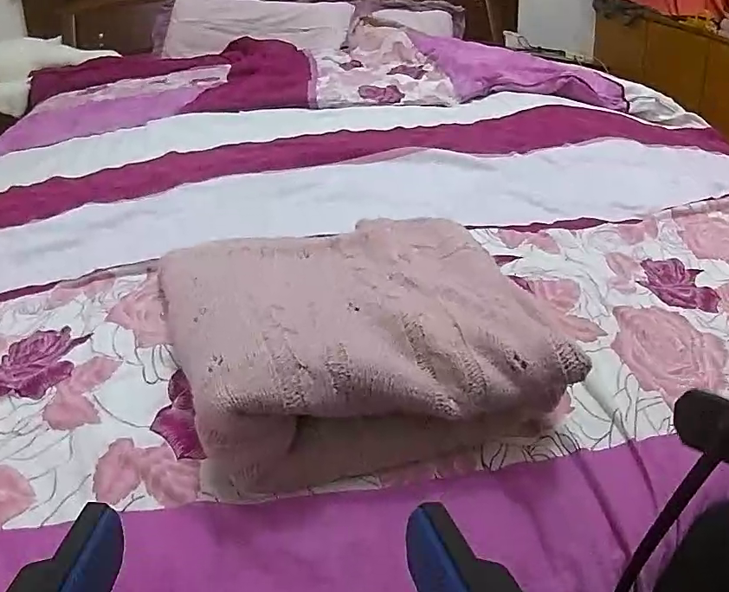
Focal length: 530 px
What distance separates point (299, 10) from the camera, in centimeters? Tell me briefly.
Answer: Estimated at 176.1 cm.
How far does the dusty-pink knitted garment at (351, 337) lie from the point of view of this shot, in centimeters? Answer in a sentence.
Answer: That's 26.0 cm.
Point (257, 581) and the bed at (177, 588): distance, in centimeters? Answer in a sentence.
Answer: That's roughly 4.0 cm.
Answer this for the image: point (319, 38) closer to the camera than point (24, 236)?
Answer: Nope.
